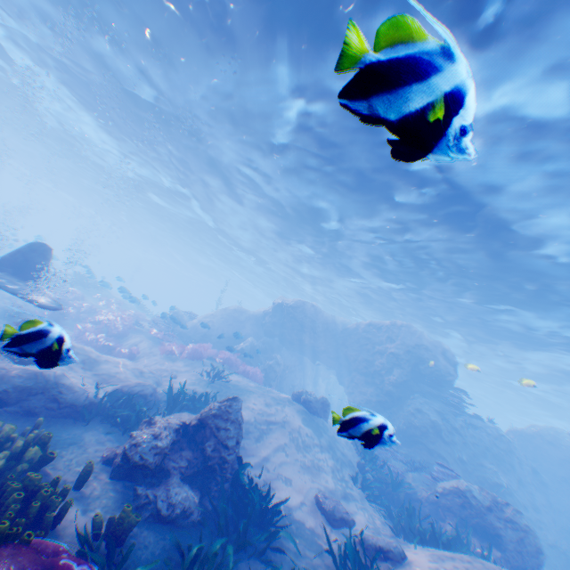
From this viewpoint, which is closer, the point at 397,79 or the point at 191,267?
the point at 397,79

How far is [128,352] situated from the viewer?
51.1ft

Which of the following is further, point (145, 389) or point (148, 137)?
point (148, 137)

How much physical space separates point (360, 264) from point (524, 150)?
13140 mm

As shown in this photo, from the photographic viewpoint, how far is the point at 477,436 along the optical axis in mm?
16984

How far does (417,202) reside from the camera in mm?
13219

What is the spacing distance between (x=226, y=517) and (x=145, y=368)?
7.67 m

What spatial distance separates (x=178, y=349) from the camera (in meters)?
16.5

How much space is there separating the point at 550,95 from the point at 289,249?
19088 mm

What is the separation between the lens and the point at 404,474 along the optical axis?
12.6 meters

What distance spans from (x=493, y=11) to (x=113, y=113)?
19.9 metres

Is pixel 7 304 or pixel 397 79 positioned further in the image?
pixel 7 304

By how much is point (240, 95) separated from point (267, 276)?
2573 centimetres

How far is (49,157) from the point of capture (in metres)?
32.5

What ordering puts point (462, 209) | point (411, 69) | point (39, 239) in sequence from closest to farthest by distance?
point (411, 69) → point (462, 209) → point (39, 239)

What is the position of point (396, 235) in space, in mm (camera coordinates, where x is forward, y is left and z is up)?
(16266, -6379, 2821)

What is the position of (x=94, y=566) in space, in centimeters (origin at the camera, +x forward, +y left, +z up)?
(310, 207, -307)

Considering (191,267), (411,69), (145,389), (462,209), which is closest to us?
(411,69)

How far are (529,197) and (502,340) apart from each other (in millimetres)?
16566

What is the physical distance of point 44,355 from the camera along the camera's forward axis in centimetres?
248

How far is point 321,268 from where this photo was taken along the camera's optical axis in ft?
85.5

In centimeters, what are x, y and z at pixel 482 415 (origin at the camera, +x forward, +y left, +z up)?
(6109, -4229, -2797)

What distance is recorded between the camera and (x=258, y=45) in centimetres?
988
